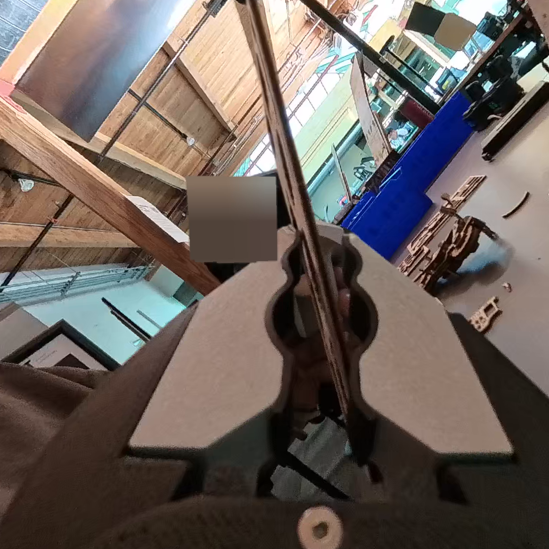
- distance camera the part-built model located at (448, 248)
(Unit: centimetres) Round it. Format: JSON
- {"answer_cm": 37}
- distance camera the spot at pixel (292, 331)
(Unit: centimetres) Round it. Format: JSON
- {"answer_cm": 26}
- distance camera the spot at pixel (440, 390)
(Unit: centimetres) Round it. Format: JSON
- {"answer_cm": 7}
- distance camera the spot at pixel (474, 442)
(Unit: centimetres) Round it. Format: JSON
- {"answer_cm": 6}
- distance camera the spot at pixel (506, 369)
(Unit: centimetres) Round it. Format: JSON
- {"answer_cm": 7}
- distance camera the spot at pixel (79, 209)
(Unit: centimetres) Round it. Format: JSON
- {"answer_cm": 504}
